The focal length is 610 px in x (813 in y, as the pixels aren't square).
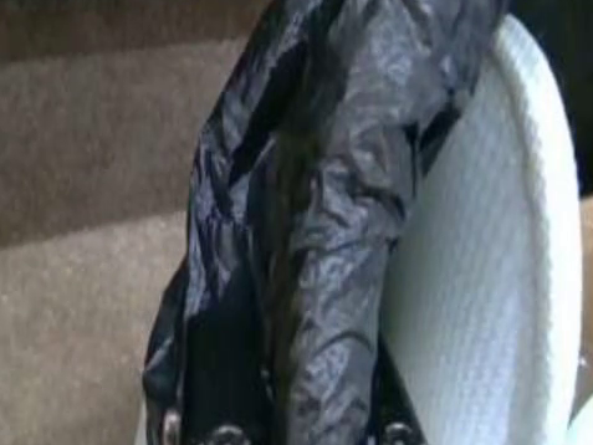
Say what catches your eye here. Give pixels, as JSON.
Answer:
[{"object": "black bag liner", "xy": [332, 228]}]

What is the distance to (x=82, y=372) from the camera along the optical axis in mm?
396

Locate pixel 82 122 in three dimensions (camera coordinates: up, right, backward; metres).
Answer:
(0.060, -0.171, -0.476)

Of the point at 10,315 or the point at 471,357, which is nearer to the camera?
the point at 471,357

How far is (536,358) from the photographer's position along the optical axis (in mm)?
114

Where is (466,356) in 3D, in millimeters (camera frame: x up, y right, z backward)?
(-21, 35, -130)

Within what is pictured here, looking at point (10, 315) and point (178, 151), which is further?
point (178, 151)

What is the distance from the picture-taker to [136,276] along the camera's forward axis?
44.2 cm

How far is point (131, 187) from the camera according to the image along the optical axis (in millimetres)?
471

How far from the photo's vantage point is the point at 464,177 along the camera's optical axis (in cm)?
13.5

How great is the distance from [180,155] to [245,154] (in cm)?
39.2

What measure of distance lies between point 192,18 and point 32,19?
0.14m

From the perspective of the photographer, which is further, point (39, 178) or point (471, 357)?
point (39, 178)

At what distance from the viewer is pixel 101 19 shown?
1.724 ft

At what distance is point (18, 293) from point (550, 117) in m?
0.37

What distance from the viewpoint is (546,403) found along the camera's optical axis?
4.45 inches

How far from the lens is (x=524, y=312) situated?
0.12 metres

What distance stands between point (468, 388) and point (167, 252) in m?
0.36
